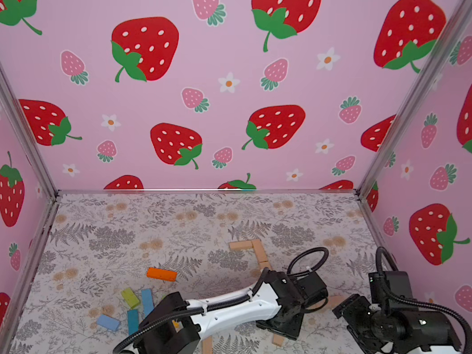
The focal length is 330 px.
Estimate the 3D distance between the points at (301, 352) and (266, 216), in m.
0.475
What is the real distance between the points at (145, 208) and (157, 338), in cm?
68.3
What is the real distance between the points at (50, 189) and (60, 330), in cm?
55.6
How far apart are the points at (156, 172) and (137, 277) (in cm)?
40.6
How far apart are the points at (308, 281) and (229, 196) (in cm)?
59.2
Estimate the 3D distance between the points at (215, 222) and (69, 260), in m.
0.500
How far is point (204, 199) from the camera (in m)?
1.216
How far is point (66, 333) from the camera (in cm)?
89.1
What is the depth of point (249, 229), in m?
1.125
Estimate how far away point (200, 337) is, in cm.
50.8
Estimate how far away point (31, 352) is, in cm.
85.7
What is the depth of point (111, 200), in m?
1.214
